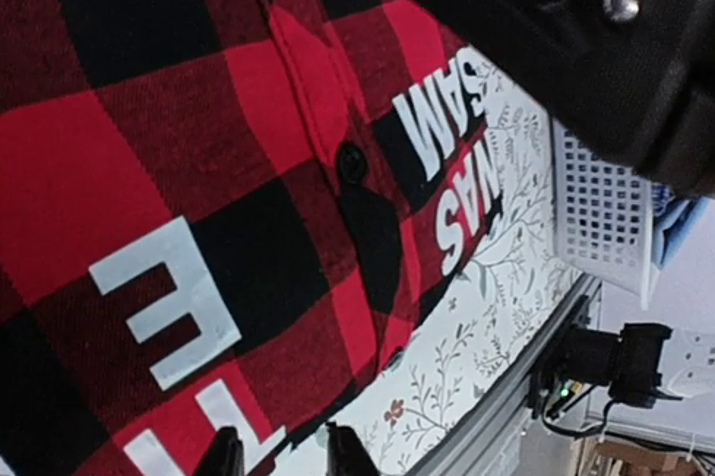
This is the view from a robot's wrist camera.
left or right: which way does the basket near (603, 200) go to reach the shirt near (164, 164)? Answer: left
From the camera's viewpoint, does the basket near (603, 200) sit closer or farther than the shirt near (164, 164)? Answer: farther
